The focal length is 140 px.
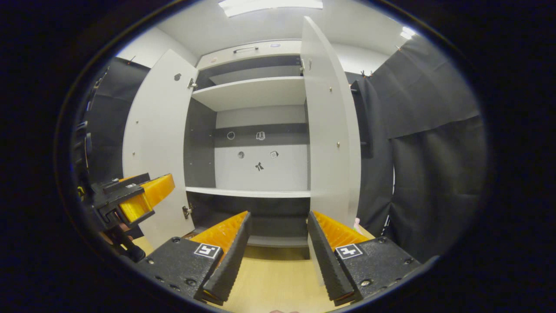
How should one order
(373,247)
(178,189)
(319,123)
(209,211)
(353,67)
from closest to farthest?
(373,247) < (319,123) < (178,189) < (209,211) < (353,67)

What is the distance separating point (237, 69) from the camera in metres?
0.506

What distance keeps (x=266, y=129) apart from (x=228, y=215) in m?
0.567

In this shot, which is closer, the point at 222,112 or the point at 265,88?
the point at 265,88

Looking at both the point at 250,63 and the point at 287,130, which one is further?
the point at 287,130

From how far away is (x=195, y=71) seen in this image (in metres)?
0.430

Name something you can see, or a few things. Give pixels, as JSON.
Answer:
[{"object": "wooden floor", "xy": [278, 282]}]

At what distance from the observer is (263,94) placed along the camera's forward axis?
0.547m

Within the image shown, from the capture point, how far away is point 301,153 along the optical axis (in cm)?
71.0

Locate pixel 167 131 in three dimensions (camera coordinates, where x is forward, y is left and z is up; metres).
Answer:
(0.362, 0.394, 0.114)

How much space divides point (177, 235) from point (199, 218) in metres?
0.175

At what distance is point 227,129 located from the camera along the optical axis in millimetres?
743

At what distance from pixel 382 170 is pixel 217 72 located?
1294mm

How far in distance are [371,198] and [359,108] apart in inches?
32.26

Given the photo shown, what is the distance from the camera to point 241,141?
2.430 ft

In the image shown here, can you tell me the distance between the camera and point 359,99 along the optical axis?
0.885 meters

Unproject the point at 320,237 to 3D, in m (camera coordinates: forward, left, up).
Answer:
(0.093, -0.034, -0.071)

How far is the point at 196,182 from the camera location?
557mm
